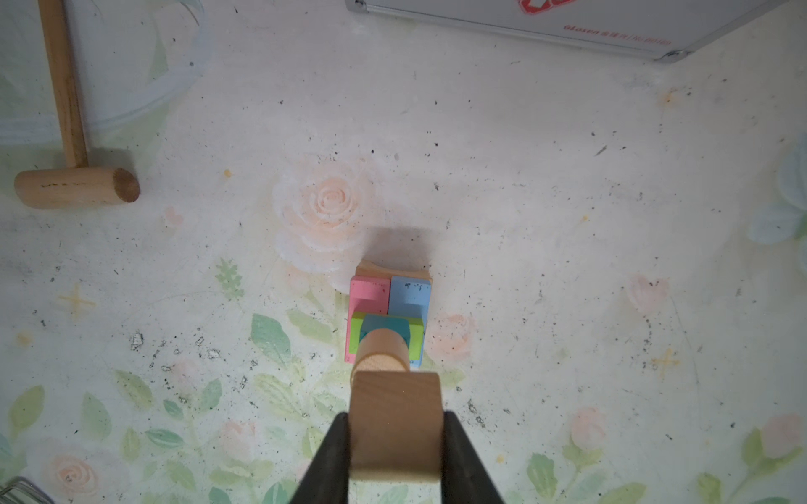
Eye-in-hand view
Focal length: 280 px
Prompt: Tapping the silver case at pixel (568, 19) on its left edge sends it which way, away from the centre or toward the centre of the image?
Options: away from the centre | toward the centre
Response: away from the centre

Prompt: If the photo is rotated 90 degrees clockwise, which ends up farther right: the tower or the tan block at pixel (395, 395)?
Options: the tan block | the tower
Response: the tower

